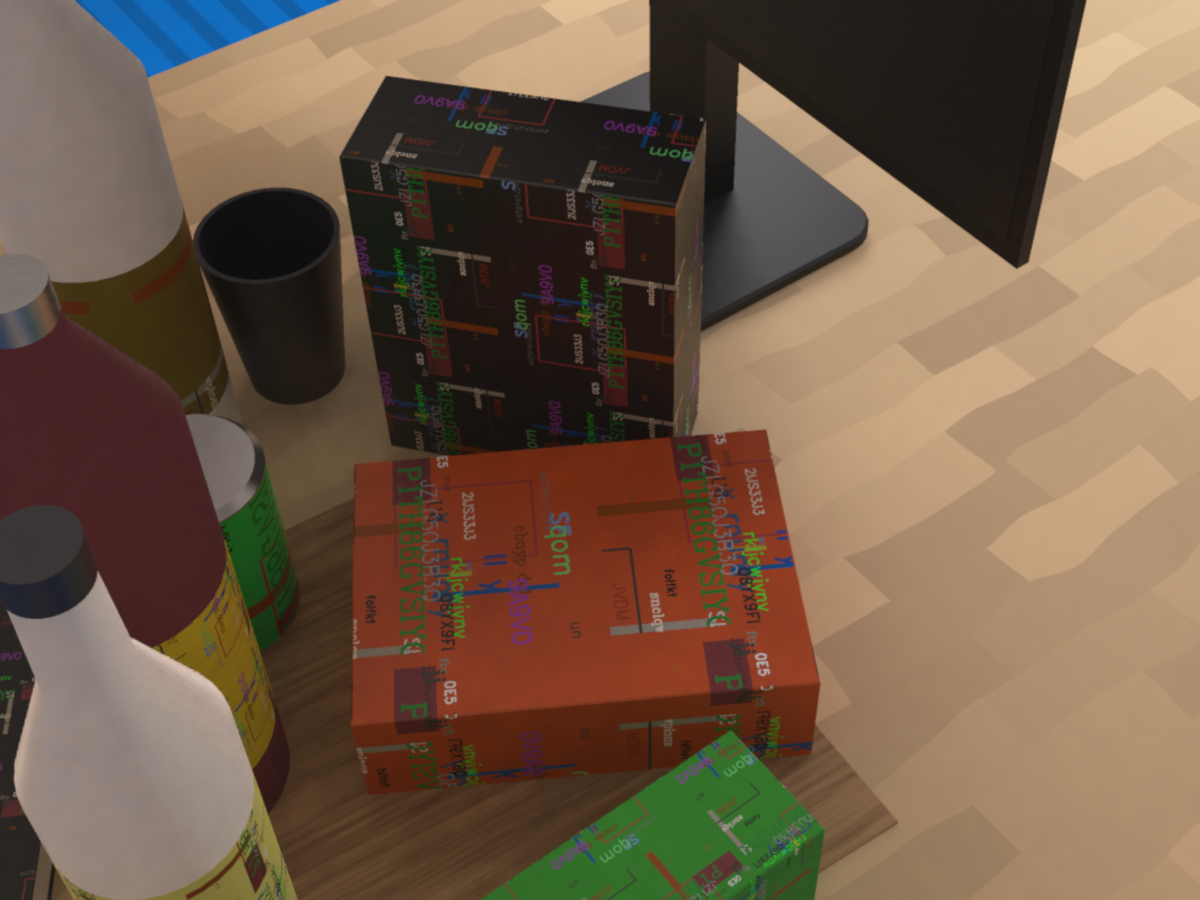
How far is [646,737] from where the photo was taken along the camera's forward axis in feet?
2.475

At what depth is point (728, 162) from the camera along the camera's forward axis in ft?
3.359

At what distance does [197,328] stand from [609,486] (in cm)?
22.9

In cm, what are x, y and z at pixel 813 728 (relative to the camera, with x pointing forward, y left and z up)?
(76.1, -9.8, -12.8)

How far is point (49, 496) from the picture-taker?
22.64 inches

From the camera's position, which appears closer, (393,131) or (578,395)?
(393,131)

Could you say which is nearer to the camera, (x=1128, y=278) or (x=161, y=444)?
(x=161, y=444)

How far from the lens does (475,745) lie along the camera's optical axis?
746 mm

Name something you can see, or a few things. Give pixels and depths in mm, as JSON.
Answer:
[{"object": "bottle", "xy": [125, 741], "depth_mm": 534}, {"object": "cup", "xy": [284, 310], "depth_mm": 877}]

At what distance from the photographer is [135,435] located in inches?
23.11

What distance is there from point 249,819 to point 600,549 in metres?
0.245

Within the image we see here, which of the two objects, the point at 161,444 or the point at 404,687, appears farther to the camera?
the point at 404,687

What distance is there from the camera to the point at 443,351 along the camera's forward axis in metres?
0.850

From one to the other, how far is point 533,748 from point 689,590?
0.102 meters

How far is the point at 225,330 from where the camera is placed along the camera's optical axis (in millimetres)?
985

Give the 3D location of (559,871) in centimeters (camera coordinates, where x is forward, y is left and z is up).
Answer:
(65.4, 1.6, -16.7)

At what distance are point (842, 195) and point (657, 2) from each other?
0.562ft

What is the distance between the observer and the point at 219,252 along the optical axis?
2.981 ft
